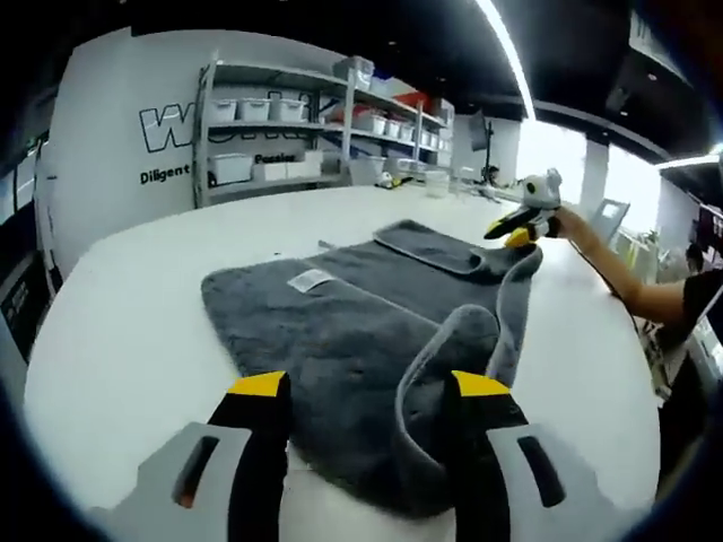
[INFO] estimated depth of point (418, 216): 66 centimeters.
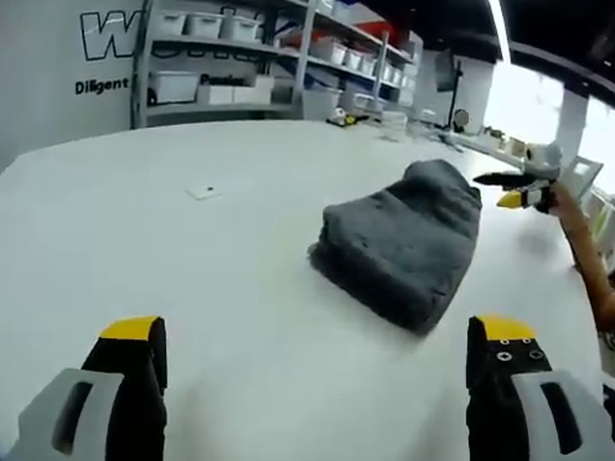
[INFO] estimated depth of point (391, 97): 450 centimeters.
